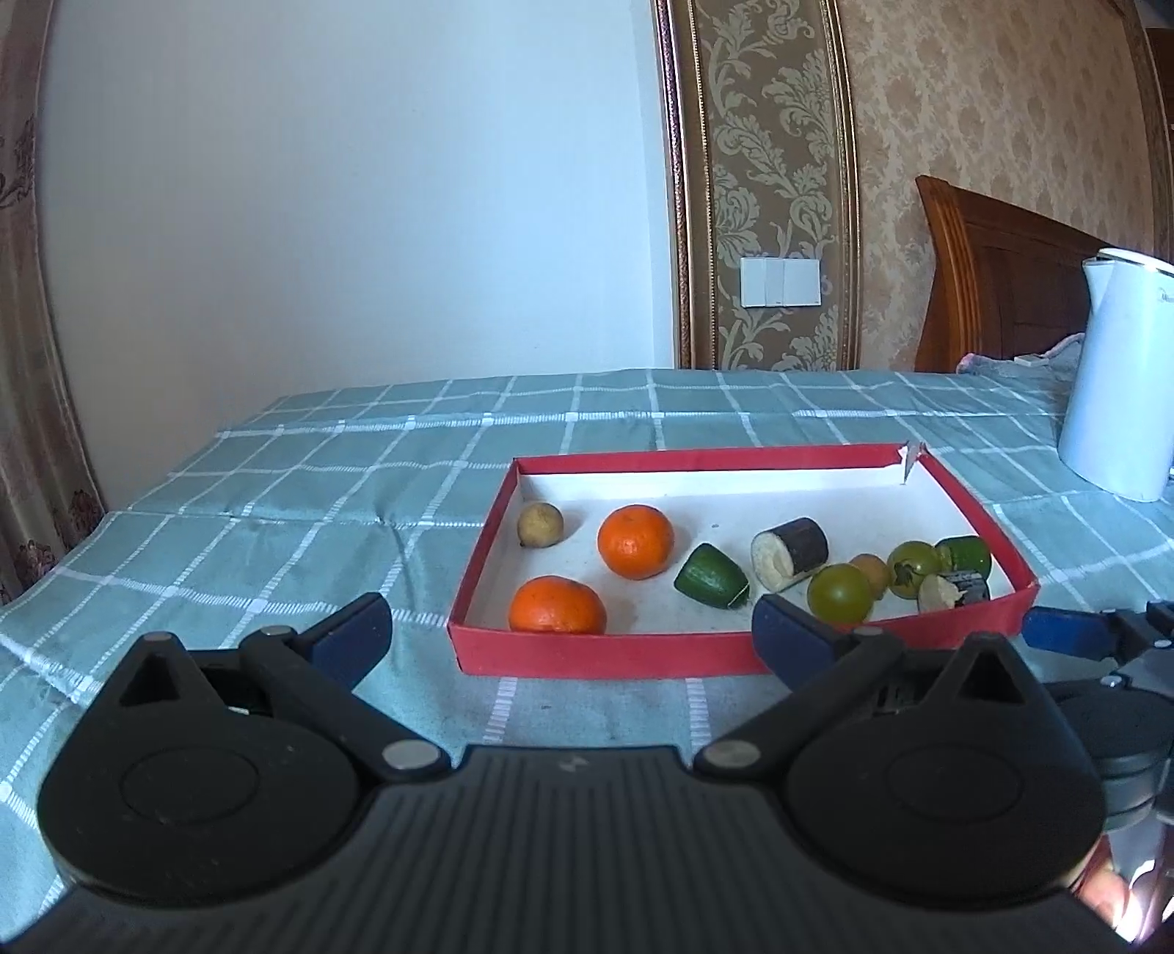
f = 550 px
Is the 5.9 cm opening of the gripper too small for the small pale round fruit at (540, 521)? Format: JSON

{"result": false}

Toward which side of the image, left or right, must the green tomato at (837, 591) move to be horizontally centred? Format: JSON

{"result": "left"}

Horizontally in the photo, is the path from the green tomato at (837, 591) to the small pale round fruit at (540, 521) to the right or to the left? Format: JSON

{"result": "left"}

